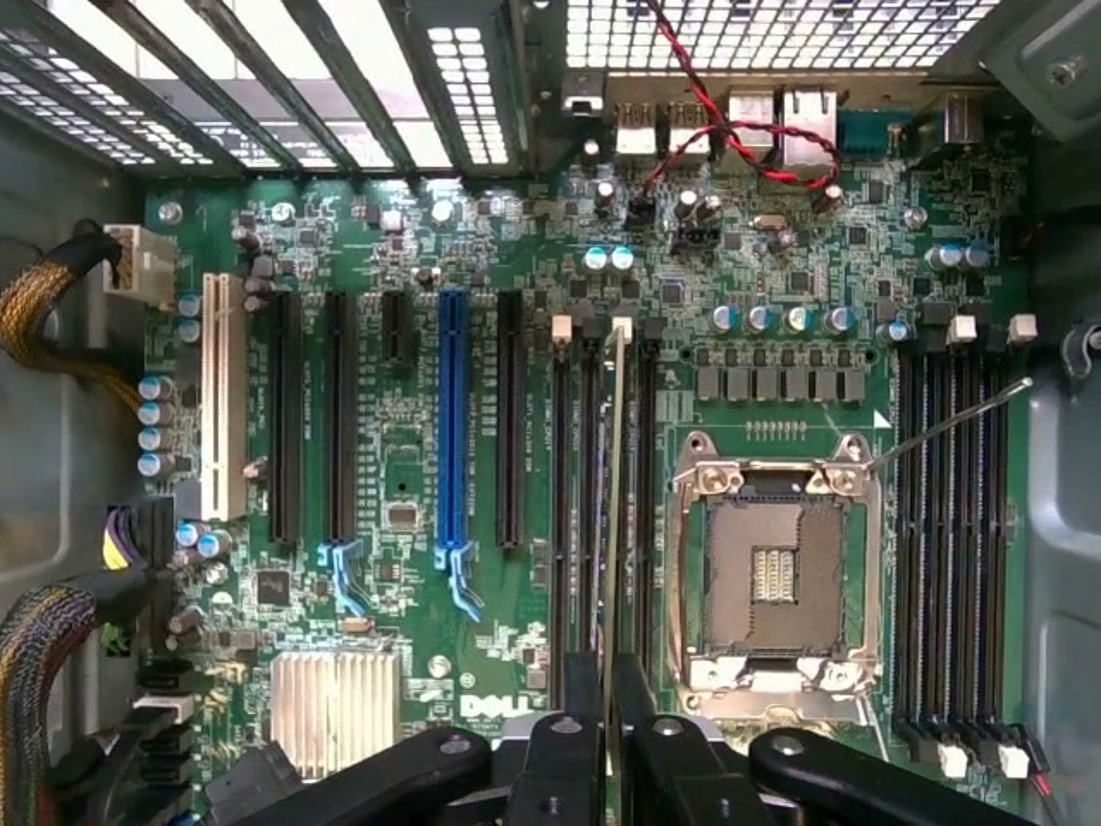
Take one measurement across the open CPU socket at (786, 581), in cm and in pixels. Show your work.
Actual span ≈ 7.8 cm
Edge pixels: (665, 580), (879, 582)
Span in the image = √((879 - 665)² + (582 - 580)²) = 214 px
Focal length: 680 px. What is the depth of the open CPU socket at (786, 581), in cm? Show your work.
Distance = focal length · actual span / span in the image = 680 · 7.8 / 214 = 24.8 cm
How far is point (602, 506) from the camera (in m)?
0.245
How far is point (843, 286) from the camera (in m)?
0.244
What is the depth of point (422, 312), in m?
0.247
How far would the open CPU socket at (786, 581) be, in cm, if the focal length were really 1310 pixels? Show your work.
Distance = focal length · actual span / span in the image = 1310 · 7.8 / 214 = 47.7 cm
